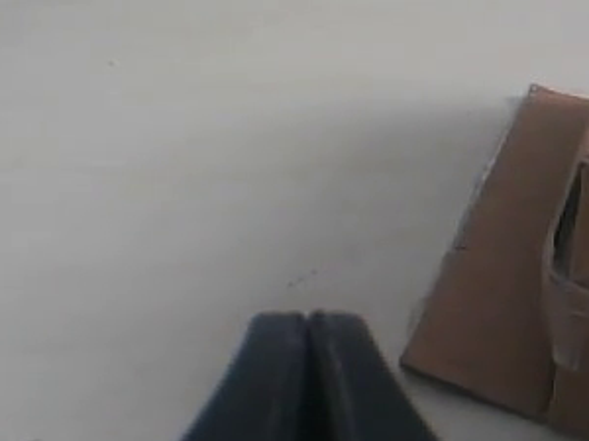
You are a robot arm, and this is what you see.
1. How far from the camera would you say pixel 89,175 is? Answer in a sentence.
From the look of it, pixel 89,175 is 45.2 cm from the camera.
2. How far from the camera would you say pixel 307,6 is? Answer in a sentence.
From the look of it, pixel 307,6 is 56.3 cm from the camera.
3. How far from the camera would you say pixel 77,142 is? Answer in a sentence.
From the look of it, pixel 77,142 is 47.4 cm from the camera.
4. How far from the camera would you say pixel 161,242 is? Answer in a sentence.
From the look of it, pixel 161,242 is 41.3 cm from the camera.
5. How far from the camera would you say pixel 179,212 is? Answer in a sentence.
From the look of it, pixel 179,212 is 42.7 cm from the camera.
